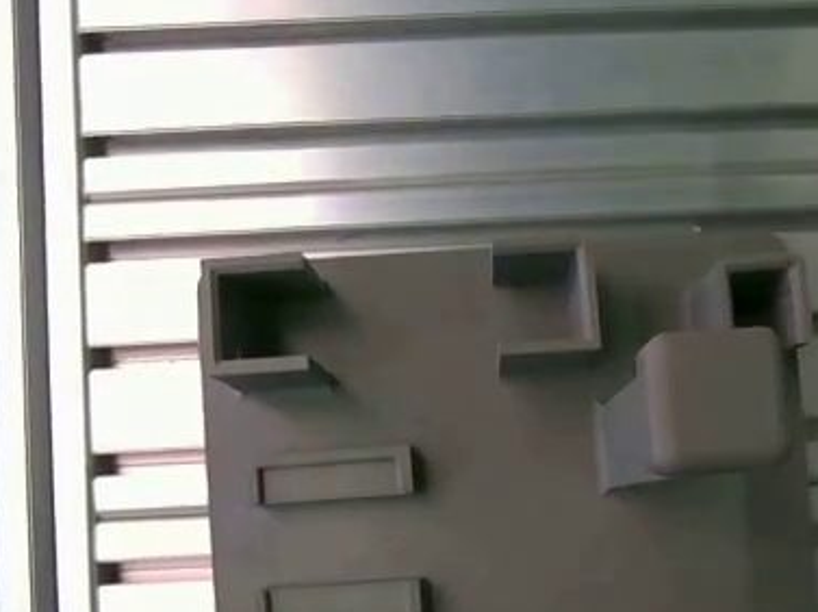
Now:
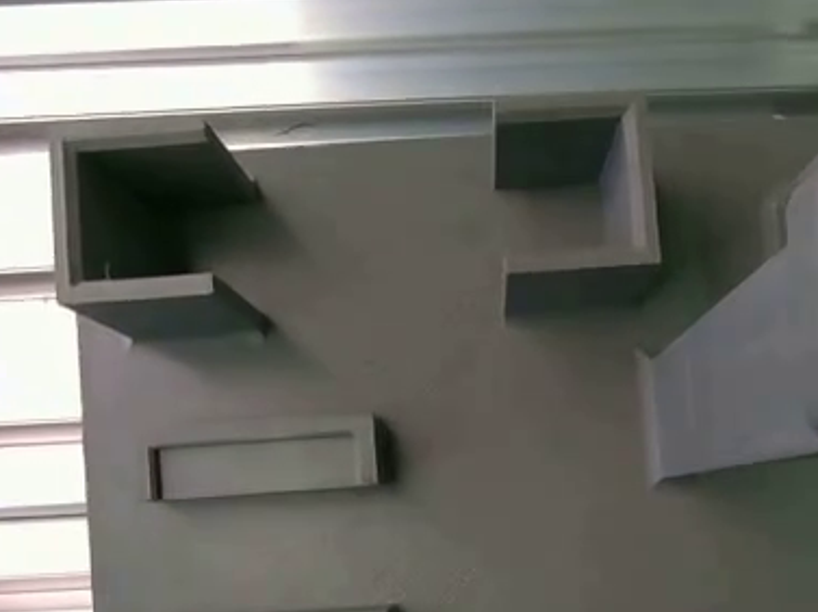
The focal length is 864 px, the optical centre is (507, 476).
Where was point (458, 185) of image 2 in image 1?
[468, 284]
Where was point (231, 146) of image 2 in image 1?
[311, 258]
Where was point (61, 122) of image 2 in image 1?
[186, 237]
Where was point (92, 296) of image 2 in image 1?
[228, 370]
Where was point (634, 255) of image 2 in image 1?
[584, 343]
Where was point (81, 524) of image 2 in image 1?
[204, 520]
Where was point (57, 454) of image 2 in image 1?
[183, 471]
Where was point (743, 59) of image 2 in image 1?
[669, 190]
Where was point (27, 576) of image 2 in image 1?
[165, 557]
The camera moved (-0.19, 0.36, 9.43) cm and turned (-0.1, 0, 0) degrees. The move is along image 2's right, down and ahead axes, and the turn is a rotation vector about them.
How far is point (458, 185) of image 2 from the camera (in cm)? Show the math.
Same point in image 1: (468, 284)
Lens distortion: small
With the camera's turn undone = (468, 284) rotated by (0.1, 0, 0) degrees = (468, 282)
Parallax in y = 282 - 185 = 97 px
Pixels from centre = 282 - 476 = -194 px
Depth = (focal length · move down - pixels from centre · move ahead) / parallax = (864 · 0.36 - (-194) · 9.43) / 97 = (311.04 - (-1829.42)) / 97 = 2140.46 / 97 = 22.1 cm
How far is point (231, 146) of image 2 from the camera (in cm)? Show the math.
Same point in image 1: (311, 258)
Lens distortion: small
With the camera's turn undone = (311, 258) rotated by (0.1, 0, 0) degrees = (311, 256)
Parallax in y = 256 - 146 = 110 px
Pixels from centre = 256 - 476 = -220 px
Depth = (focal length · move down - pixels from centre · move ahead) / parallax = (864 · 0.36 - (-220) · 9.43) / 110 = (311.04 - (-2074.6)) / 110 = 2385.64 / 110 = 21.7 cm
